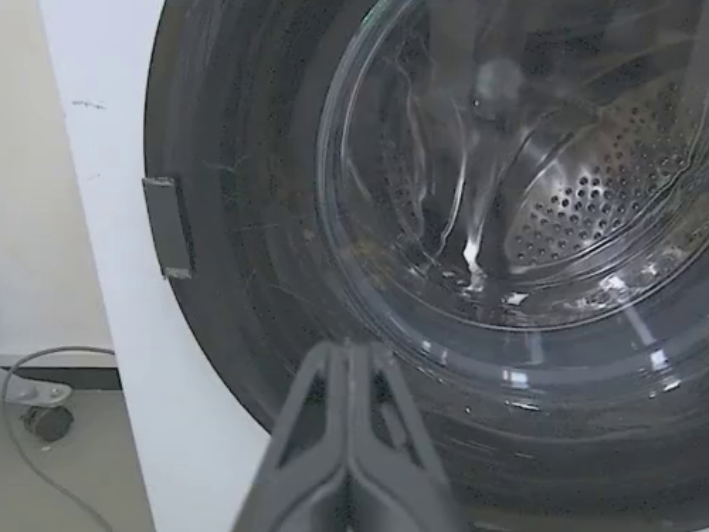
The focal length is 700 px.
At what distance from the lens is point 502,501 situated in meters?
0.459

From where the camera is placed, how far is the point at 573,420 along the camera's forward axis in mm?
457

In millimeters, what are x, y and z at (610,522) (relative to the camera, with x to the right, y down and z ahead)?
(173, 175, 456)

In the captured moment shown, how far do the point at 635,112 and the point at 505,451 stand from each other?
0.232m

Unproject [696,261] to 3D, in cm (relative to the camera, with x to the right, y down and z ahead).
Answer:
(22.9, -0.3, 46.1)

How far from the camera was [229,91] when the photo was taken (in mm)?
386

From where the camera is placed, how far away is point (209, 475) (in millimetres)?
519

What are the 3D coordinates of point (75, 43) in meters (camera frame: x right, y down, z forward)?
(-0.161, -0.127, 0.408)

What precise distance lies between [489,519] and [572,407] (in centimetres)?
9.6

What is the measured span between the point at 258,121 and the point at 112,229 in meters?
0.125

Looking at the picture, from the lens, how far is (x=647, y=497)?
0.447 meters

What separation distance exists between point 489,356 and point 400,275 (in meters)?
0.087

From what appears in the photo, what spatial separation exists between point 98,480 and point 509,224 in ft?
2.417

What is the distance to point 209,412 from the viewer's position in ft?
1.626

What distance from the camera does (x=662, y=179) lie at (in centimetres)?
44.9

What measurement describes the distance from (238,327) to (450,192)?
16.4cm

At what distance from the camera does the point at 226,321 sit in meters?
0.431

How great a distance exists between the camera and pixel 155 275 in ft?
1.494
